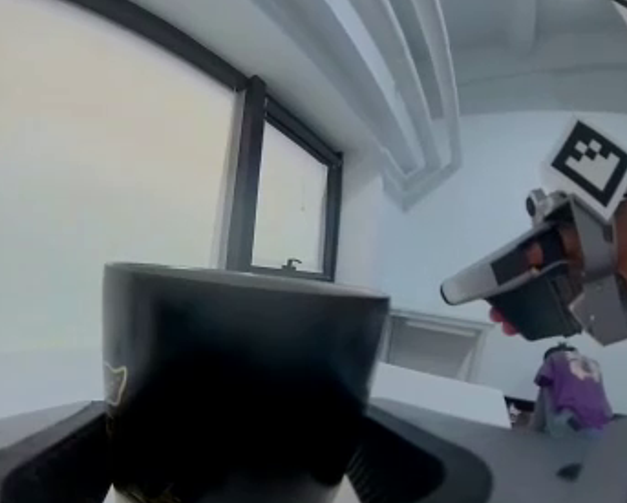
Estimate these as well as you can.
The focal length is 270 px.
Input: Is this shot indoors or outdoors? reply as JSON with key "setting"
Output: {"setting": "indoors"}
Input: What's the distance to the travel cup seen at (240,474) from the camera position in centimeters? Roughly is fine.
Output: From the lens, the travel cup seen at (240,474) is about 7 cm away.
Input: How far away from the viewer does point (19,436) sit in centimeters? Roughly is fine.
Output: The picture puts point (19,436) at a depth of 4 cm.
Input: Checking: how far is point (253,224) from my camera right now in centimeters? Roughly is fine.
Output: The estimated depth of point (253,224) from the camera is 116 cm.
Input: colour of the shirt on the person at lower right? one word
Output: Purple
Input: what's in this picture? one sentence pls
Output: A dark cup-shaped container is held up close between the gripper's fingers, with a device carrying a black-and-white square marker on the right and a person in the background.
